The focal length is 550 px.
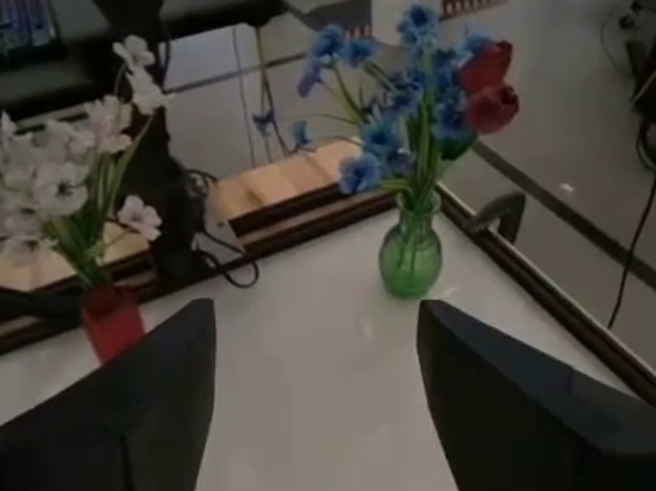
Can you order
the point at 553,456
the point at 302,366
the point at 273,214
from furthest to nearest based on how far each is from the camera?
the point at 273,214, the point at 302,366, the point at 553,456

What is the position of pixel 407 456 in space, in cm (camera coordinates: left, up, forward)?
(-7.4, -20.1, 54.4)

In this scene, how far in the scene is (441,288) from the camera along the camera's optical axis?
0.69 m

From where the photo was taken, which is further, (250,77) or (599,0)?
(599,0)

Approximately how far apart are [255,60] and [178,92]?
47.3 centimetres

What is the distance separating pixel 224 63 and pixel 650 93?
1939mm

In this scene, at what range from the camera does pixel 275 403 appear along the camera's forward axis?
58.0 centimetres

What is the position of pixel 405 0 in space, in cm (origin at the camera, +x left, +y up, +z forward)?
(-39.8, 126.9, 287.4)

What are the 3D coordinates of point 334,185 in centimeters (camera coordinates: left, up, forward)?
(-0.8, 8.9, 81.7)

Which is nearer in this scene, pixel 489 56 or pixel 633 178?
pixel 489 56

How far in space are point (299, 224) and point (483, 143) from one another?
1.79 m

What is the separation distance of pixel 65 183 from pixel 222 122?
2135 mm

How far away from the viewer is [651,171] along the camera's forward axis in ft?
7.23

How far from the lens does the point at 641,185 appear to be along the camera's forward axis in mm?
2149

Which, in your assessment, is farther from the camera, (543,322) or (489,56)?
(543,322)

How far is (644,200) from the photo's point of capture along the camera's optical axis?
6.872 feet

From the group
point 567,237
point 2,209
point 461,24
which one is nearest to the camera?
point 2,209

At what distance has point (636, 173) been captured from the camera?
7.211ft

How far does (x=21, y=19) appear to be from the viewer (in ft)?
3.48

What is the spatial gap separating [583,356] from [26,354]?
2.048 ft

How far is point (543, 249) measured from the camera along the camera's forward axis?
6.289 ft

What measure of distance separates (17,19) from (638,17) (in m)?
3.04

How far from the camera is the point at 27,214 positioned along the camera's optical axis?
0.37 meters
